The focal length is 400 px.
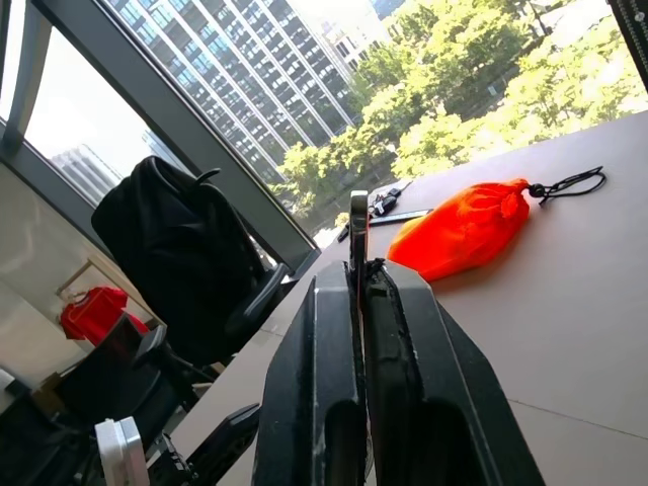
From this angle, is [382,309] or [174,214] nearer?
[382,309]

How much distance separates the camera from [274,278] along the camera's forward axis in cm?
91.1

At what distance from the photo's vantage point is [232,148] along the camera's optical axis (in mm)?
1335

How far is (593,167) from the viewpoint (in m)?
0.45

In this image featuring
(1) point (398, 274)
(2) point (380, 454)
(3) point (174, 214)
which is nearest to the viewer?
(2) point (380, 454)

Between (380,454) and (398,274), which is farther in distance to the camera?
(398,274)

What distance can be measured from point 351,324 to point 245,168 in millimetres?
1330

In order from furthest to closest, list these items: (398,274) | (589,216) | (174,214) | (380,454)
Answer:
1. (174,214)
2. (589,216)
3. (398,274)
4. (380,454)

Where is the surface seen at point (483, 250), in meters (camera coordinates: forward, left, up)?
(0.437, -0.177, -0.001)

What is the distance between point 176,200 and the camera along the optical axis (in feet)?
3.07

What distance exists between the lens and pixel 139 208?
931 millimetres

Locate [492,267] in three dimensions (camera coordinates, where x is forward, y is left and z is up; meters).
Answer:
(0.436, -0.186, -0.019)

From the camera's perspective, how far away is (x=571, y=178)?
0.45 meters

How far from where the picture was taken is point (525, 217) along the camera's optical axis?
45.5 cm

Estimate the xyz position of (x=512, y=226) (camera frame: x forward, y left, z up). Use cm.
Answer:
(44.4, -21.2, 2.6)

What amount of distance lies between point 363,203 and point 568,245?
377 millimetres

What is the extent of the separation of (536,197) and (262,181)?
1.03 meters

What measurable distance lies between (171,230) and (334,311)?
2.977ft

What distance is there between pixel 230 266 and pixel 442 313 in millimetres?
941

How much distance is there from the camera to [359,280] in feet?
0.29

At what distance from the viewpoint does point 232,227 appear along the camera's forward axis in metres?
0.98

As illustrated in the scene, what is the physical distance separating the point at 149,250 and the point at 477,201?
0.72 m
